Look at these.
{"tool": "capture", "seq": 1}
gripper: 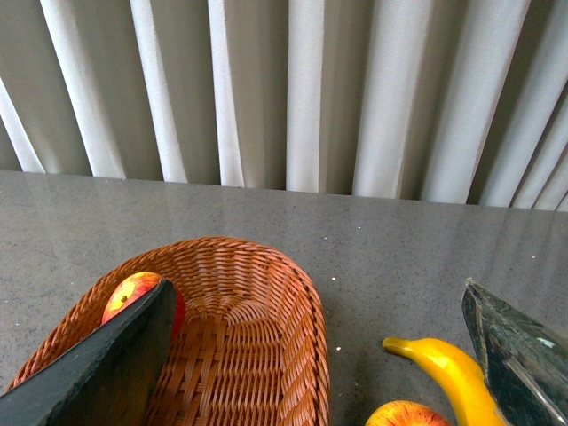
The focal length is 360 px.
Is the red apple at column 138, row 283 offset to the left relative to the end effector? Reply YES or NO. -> YES
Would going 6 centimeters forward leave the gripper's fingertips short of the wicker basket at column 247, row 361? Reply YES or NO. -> YES
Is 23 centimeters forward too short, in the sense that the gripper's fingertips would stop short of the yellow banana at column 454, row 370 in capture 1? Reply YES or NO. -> NO
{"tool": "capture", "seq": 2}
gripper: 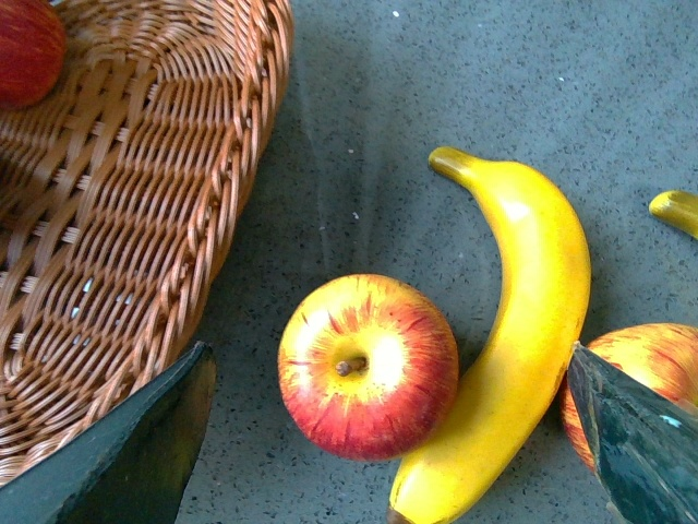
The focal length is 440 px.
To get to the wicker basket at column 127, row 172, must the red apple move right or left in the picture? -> left
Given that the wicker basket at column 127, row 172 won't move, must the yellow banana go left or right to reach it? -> left
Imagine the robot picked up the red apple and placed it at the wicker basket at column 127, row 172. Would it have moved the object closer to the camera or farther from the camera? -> farther
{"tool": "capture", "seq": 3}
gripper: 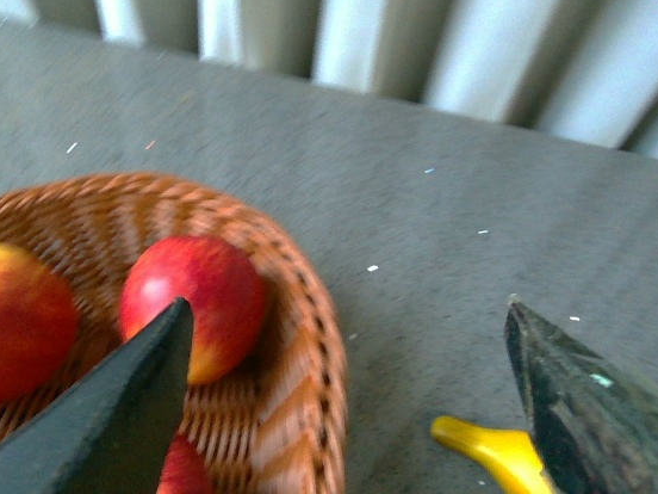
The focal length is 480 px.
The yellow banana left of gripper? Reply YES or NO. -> NO
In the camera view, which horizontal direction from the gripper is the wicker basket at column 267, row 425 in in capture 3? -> left
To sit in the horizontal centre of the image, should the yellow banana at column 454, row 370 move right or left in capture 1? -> left
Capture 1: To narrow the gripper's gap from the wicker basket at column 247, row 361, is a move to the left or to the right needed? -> left
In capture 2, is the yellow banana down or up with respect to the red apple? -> up
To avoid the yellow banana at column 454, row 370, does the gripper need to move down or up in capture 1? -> up
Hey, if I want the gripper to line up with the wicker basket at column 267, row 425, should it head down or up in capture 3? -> down
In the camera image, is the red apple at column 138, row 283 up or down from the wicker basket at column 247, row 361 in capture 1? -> up
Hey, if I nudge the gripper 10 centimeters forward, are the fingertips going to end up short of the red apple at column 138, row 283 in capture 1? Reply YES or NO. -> YES
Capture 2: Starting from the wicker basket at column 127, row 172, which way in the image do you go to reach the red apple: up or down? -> down
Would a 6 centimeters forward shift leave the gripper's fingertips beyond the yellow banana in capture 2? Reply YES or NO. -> NO
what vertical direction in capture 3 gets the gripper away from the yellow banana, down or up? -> up
